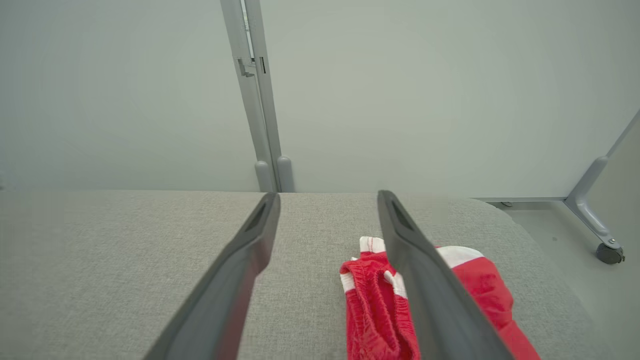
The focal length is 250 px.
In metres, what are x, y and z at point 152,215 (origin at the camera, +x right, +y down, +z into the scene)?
(-0.240, 0.054, 0.349)

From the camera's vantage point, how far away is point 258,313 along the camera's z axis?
235mm

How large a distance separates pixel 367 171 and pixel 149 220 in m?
0.53

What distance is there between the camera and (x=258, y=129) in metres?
0.62

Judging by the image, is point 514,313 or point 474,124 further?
point 474,124

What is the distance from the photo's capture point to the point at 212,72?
539mm

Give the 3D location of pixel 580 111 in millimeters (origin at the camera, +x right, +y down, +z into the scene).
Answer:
(632, -161, 569)

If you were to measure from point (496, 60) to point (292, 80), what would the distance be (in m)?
0.44

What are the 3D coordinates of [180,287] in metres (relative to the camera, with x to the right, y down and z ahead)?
(-0.146, 0.115, 0.255)

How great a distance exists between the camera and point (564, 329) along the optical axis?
0.756ft

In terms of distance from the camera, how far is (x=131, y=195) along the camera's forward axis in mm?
395

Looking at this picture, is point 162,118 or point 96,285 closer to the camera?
point 96,285

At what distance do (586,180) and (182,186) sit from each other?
3.879 feet

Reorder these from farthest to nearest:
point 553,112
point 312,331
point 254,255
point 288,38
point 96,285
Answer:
point 553,112 → point 288,38 → point 96,285 → point 312,331 → point 254,255

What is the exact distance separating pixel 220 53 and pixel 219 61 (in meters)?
0.02

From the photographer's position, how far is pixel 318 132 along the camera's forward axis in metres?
0.63

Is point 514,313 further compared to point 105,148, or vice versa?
point 105,148

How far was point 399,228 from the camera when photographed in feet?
0.28

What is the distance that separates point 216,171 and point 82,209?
35.5 cm

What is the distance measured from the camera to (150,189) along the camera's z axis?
75.0cm

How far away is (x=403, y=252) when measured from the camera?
0.266ft

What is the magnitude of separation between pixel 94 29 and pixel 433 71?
2.376 ft

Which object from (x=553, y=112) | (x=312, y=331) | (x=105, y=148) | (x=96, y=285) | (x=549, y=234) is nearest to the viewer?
(x=312, y=331)
